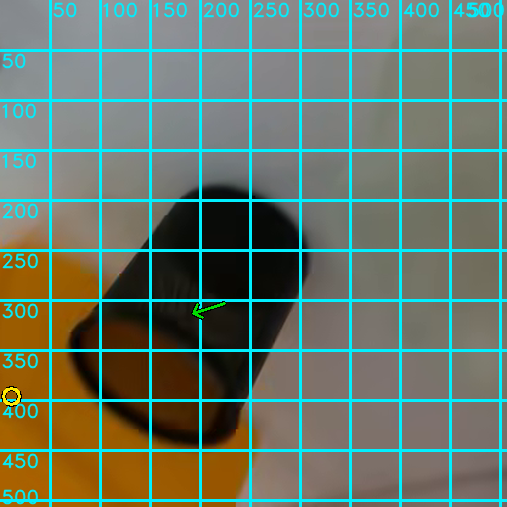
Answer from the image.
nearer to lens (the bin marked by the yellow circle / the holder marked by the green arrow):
the holder
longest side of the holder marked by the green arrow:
0.124 m
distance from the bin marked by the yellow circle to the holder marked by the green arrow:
0.127 m
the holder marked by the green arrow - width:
0.078 m
